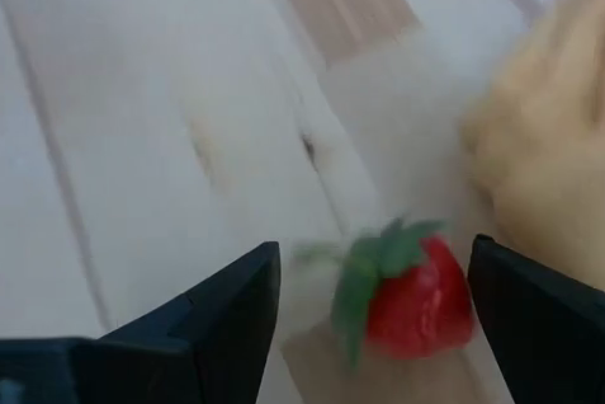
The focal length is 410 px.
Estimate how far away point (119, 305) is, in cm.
11.9
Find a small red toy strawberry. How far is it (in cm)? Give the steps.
Pixel: (401, 301)
Endpoints: (333, 310), (462, 273)
Apparent size = √((462 − 333)² + (310 − 273)²) = 134 px
True size ≈ 3.6 cm
Distance = focal length × true size / apparent size = 410 × 3.6 / 134 = 11.0 cm
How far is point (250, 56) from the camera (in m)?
0.141
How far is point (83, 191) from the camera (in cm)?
12.8
